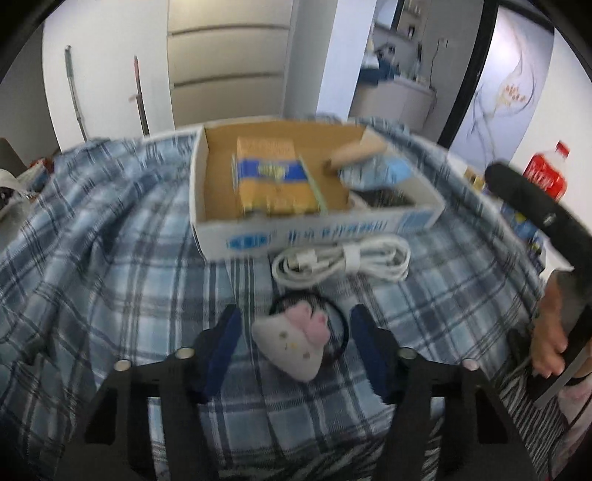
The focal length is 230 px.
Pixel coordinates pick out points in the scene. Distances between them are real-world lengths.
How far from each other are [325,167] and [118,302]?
26.9 centimetres

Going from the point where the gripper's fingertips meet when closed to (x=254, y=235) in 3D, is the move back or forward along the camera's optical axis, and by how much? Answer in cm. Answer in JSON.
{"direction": "forward", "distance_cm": 2.4}

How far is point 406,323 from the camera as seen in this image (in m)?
0.159

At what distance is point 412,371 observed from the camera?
64 millimetres

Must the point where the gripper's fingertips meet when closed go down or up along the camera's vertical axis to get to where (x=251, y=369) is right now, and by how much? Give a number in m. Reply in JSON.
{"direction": "down", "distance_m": 0.039}

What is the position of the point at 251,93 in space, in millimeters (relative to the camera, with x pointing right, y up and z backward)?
(-206, 717, -847)

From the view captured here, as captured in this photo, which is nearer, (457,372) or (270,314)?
(457,372)

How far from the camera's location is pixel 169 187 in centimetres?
22.0

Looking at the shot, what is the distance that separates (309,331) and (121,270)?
0.525 ft

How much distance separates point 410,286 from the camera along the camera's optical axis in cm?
18.1

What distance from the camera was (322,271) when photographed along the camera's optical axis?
16.7 centimetres

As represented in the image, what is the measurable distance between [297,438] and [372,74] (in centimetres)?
154.6

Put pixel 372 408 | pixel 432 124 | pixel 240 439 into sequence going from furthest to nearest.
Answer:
1. pixel 432 124
2. pixel 372 408
3. pixel 240 439

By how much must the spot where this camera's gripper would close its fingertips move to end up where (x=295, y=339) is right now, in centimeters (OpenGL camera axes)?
(0.0, -1.4, 1.2)

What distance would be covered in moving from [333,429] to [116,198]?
10.83 inches

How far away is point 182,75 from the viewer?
64.9 centimetres

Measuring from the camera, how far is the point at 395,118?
1.364m

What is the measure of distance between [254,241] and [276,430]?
12.7cm

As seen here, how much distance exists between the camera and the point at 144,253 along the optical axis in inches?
6.46

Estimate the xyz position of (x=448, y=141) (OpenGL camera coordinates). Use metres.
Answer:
(1.343, 0.950, -1.494)

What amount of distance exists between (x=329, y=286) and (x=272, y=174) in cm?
9.5

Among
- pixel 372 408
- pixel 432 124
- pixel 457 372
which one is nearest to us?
pixel 457 372

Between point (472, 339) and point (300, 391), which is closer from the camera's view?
point (300, 391)

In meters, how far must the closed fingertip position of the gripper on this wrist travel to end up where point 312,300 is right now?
0.035

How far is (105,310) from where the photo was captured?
0.121 metres

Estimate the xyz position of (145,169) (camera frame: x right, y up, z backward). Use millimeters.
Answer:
(-193, 102, -231)

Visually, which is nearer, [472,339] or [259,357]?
[259,357]
